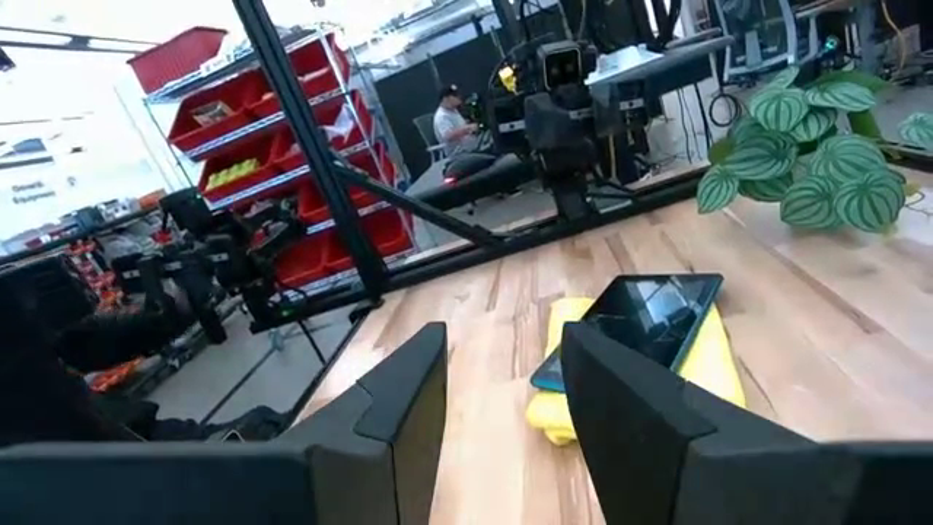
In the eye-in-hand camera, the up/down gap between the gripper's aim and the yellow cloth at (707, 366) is 136 millimeters down.
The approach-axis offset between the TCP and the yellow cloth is 202 millimeters.
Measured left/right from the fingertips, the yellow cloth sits 166 millimeters right.
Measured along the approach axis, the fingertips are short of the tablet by 298 millimeters.
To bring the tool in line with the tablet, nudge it right.
